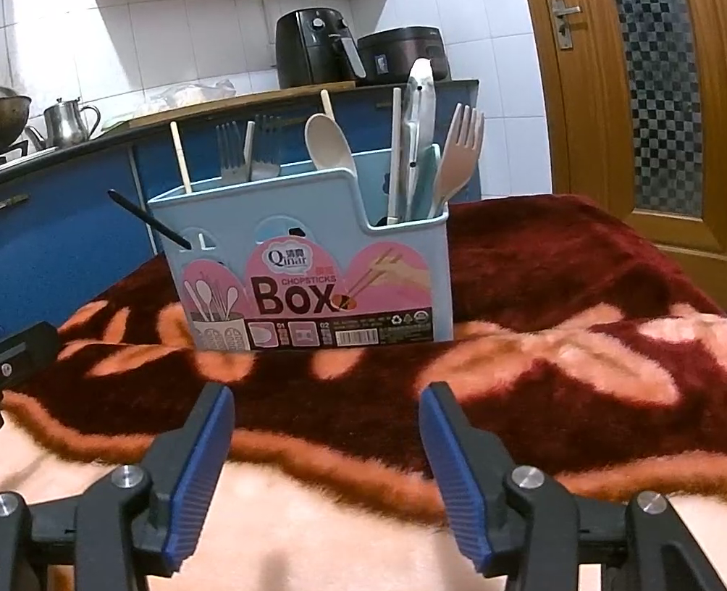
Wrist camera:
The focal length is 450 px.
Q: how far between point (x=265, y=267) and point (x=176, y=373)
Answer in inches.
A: 3.7 inches
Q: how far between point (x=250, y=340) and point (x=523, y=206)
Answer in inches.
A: 14.2 inches
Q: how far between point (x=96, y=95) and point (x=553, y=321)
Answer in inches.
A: 50.3 inches
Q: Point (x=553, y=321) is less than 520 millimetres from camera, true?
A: yes
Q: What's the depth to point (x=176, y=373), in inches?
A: 10.7 inches
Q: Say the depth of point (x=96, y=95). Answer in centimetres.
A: 100.3 centimetres
